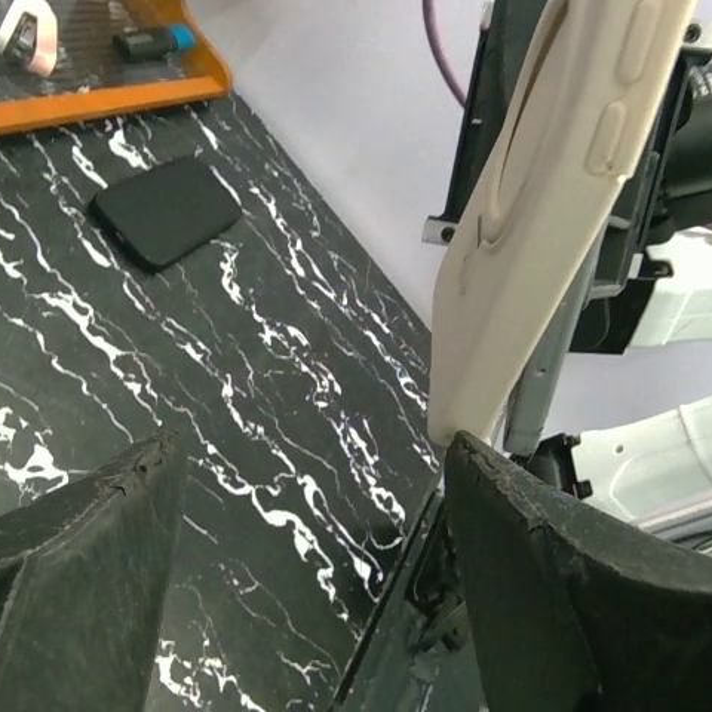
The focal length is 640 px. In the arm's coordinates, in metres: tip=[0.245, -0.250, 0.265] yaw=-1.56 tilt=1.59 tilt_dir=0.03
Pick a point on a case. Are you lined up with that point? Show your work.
Case: pixel (558, 193)
Where the gripper would land if it went straight down: (313, 438)
Gap right in the picture: about -0.009 m, ignoring height (the point only appears right of the landing spot because of the viewpoint)
Gap up in the picture: about 0.009 m
Picture right, in the arm's axes = (cos(yaw), sin(yaw)) = (cos(-1.56), sin(-1.56)) = (0.011, -1.000)
Picture up, in the arm's axes = (-sin(yaw), cos(yaw)) = (1.000, 0.011)
Move = gap right * picture right + gap up * picture up = -0.009 * (0.011, -1.000) + 0.009 * (1.000, 0.011) = (0.009, 0.009) m
Goal = tip + move = (0.245, -0.250) + (0.009, 0.009) = (0.254, -0.241) m
Length of the move = sqrt(0.009^2 + 0.009^2) = 0.013 m
Lined up (within 0.02 m)? 0.013 < 0.02, so yes
